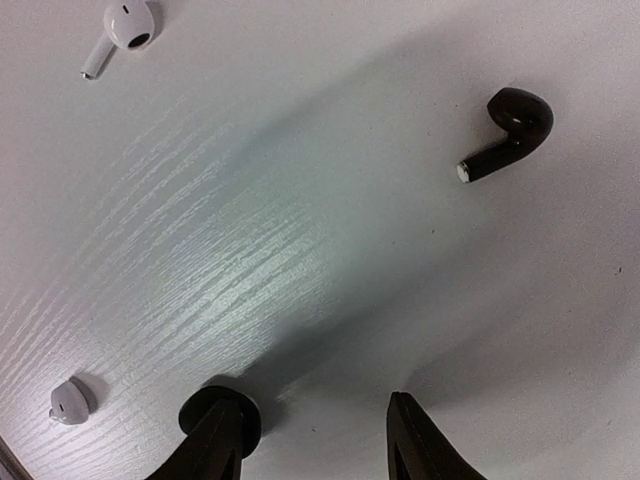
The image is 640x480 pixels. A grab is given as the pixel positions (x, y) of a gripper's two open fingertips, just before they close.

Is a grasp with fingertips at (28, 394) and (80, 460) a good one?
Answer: No

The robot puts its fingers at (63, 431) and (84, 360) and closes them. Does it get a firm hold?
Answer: Yes

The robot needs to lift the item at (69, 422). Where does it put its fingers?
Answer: [[45, 360], [104, 437]]

